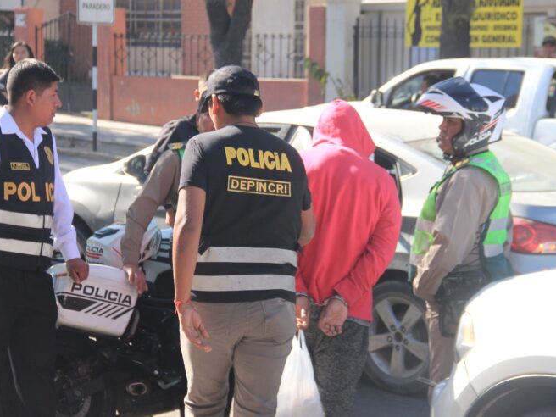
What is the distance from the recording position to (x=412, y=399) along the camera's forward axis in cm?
554

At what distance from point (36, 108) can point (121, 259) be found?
984 mm

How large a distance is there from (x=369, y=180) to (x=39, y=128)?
4.94 ft

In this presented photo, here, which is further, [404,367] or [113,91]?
[113,91]

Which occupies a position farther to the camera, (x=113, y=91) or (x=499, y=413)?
(x=113, y=91)

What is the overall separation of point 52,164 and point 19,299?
623 mm

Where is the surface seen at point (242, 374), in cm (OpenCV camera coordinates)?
(-13, 62, 348)

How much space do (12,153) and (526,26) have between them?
48.2 feet

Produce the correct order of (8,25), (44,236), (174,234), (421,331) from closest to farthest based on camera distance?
(174,234) < (44,236) < (421,331) < (8,25)

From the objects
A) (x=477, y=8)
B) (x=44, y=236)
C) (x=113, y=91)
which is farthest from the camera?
(x=113, y=91)

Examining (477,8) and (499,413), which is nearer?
(499,413)

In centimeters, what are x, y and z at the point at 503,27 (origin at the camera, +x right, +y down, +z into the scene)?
(382, -306, 1574)

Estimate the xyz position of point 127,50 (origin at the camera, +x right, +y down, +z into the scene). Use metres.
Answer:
(-3.46, -3.64, 21.42)

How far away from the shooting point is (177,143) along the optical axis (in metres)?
4.78

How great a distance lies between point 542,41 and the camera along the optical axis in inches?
632

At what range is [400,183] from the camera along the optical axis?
5.63 meters

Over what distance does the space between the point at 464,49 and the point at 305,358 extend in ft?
37.1

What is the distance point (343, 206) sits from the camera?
3887mm

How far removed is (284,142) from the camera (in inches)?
139

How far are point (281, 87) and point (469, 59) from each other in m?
7.27

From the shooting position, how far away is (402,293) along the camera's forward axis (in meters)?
5.58

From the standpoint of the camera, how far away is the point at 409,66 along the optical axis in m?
17.9

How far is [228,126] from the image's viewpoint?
11.3 feet
